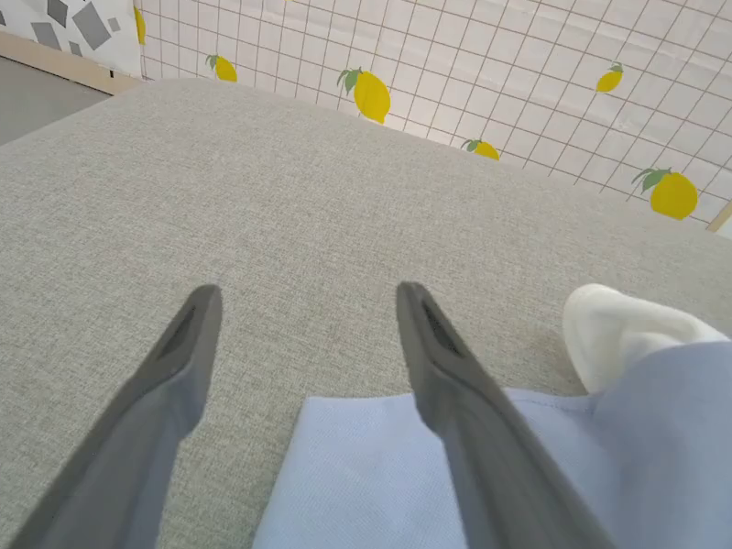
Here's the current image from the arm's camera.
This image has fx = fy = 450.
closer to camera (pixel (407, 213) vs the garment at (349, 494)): The garment at (349, 494).
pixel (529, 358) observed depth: 9.5 inches.
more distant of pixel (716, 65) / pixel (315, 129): Pixel (716, 65).
